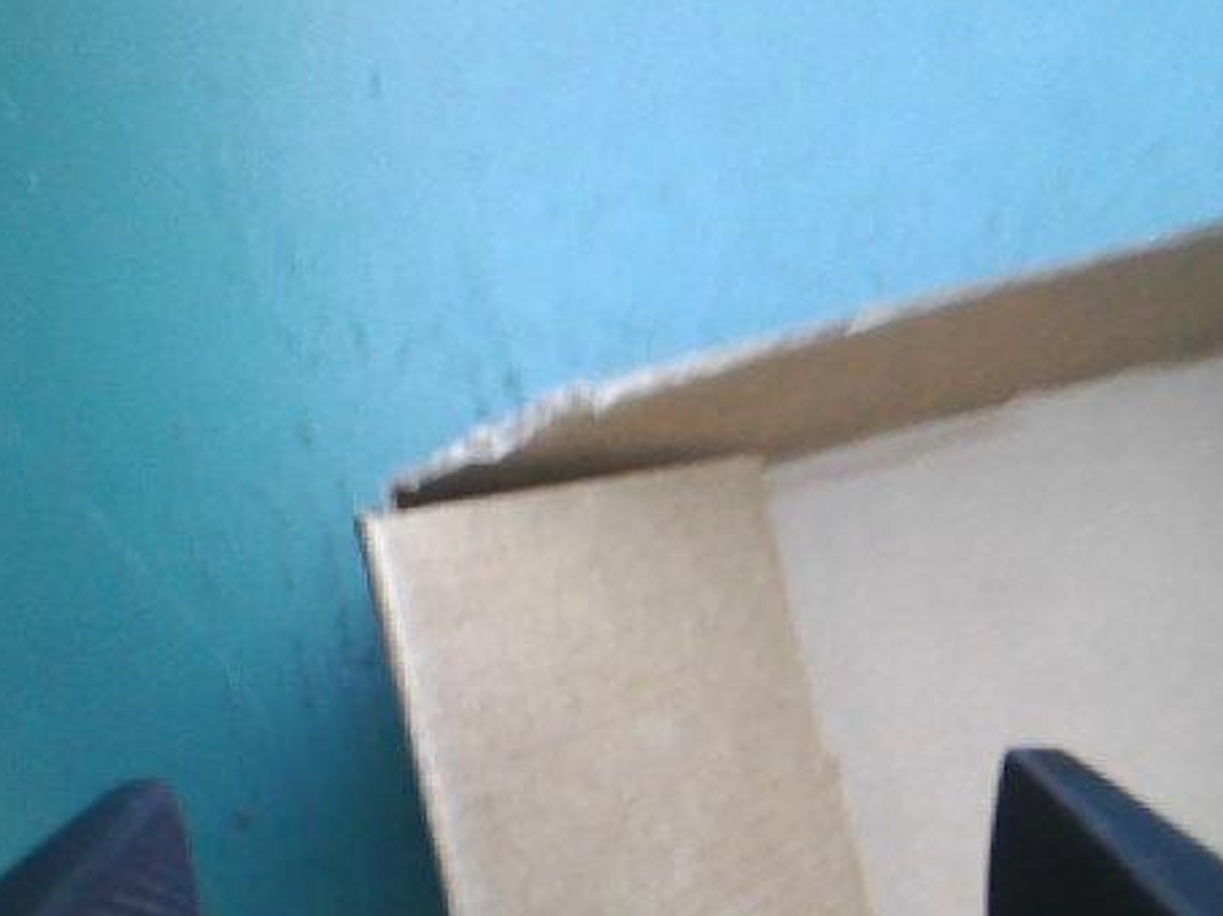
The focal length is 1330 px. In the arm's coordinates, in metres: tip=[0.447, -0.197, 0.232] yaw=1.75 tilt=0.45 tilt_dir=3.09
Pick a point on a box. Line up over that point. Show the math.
Box: at (908, 593)
Where the gripper would land: (512, 729)
Gap right in the picture ~ 0.079 m
Gap up in the picture ~ 0.024 m
Picture right, in the arm's axes = (cos(yaw), sin(yaw)) = (cos(1.75), sin(1.75)) = (-0.178, 0.984)
Picture up, in the arm's axes = (-sin(yaw), cos(yaw)) = (-0.984, -0.178)
Move = gap right * picture right + gap up * picture up = 0.079 * (-0.178, 0.984) + 0.024 * (-0.984, -0.178) = (-0.038, 0.073) m
Goal = tip + move = (0.447, -0.197) + (-0.038, 0.073) = (0.409, -0.124) m
Length of the move = sqrt((-0.038)**2 + 0.073**2) = 0.082 m
Already lined up (within 0.02 m)? 0.082 >= 0.02, so no
